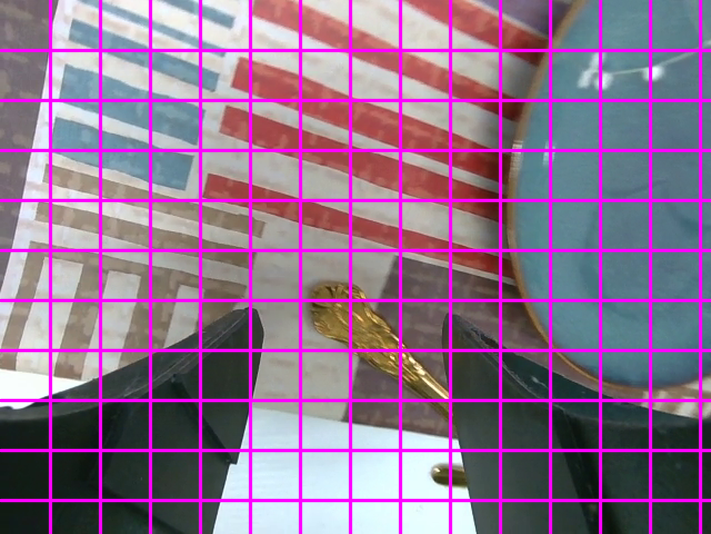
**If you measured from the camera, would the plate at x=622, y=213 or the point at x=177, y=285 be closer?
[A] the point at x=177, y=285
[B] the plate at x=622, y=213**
A

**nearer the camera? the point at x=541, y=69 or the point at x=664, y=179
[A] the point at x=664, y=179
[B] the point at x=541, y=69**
B

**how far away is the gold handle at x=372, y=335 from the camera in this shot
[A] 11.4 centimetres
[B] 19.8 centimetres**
B

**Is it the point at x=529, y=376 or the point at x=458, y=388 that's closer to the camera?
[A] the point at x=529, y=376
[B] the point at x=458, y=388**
A

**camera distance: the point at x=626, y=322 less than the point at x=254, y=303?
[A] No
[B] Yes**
A

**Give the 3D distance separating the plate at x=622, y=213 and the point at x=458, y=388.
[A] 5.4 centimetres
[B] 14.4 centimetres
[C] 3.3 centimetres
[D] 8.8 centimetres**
B

